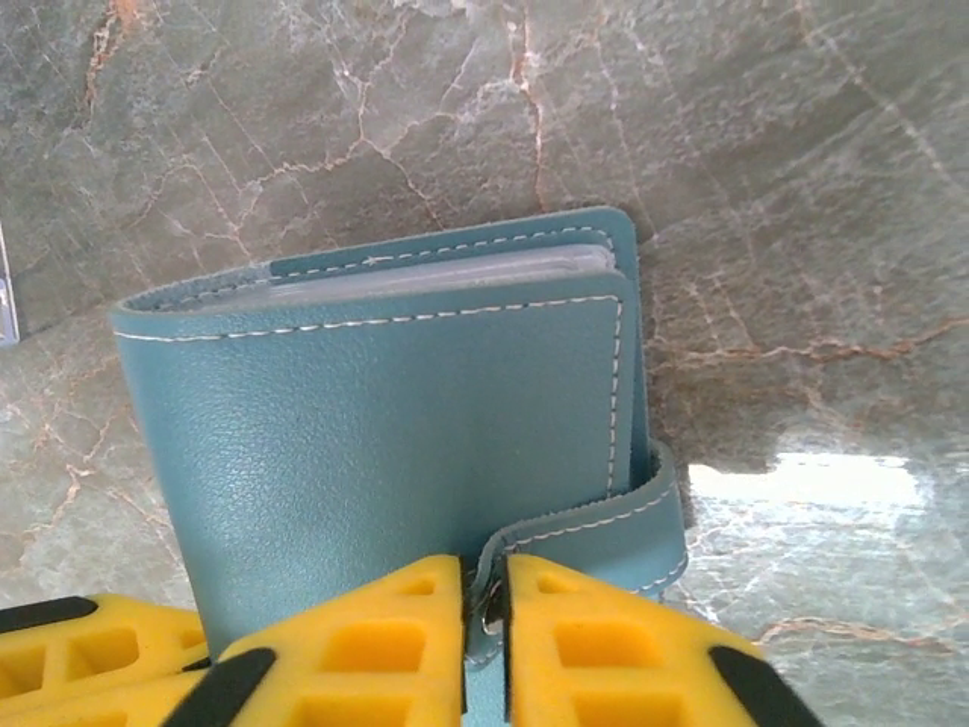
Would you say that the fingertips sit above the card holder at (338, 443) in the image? no
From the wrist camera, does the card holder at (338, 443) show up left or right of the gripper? left
